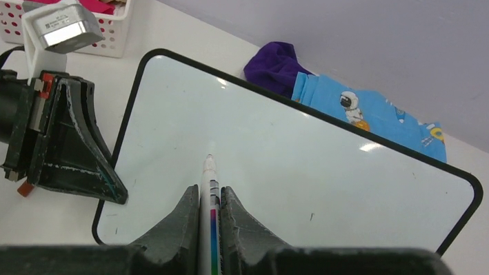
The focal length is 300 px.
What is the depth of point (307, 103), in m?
0.501
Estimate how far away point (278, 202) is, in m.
0.261
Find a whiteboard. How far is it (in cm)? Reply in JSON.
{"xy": [336, 187], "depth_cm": 24.8}
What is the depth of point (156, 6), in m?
0.653
